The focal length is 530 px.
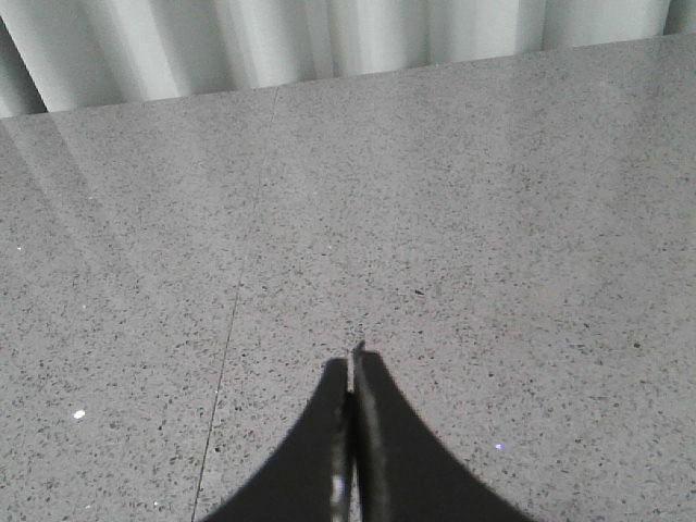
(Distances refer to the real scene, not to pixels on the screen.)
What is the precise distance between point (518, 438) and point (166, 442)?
18.2 cm

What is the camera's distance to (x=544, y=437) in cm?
26.5

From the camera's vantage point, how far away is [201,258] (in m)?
0.403

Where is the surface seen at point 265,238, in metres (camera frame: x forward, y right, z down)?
(0.411, -0.060, -0.007)

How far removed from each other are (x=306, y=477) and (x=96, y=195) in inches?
18.86

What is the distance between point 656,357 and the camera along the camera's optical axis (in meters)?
0.292

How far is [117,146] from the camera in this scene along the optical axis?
0.557 metres

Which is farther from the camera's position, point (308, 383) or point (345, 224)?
point (345, 224)

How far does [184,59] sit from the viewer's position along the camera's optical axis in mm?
618

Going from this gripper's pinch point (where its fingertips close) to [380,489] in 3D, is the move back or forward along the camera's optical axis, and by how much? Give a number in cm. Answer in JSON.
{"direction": "back", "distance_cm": 4.7}

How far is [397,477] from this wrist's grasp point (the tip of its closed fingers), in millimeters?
47

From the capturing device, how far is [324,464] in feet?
0.241

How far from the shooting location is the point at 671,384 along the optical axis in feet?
0.915

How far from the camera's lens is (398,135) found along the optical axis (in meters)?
0.507

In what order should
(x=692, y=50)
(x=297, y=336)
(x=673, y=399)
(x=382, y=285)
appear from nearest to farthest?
(x=673, y=399) < (x=297, y=336) < (x=382, y=285) < (x=692, y=50)

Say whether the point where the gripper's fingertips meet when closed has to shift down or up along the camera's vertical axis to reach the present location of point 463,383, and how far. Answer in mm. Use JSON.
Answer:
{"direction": "down", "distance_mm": 42}

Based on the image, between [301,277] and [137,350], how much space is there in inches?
4.52

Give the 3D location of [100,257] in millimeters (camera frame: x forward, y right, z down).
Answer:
(417, -189, 7)

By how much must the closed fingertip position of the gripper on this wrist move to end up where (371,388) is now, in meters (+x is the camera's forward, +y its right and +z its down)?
(-0.021, 0.002, -0.007)

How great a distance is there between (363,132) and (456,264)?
0.207m

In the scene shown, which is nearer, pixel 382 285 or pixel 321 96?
pixel 382 285

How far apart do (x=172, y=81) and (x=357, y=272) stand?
0.391 meters

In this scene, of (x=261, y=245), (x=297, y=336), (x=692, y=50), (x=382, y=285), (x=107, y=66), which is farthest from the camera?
(x=107, y=66)

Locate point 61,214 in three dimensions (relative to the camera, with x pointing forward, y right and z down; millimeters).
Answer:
(470, -246, -29)

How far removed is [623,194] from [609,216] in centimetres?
3.1

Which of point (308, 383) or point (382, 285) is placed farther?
point (382, 285)

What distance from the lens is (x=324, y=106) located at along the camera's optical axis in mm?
574
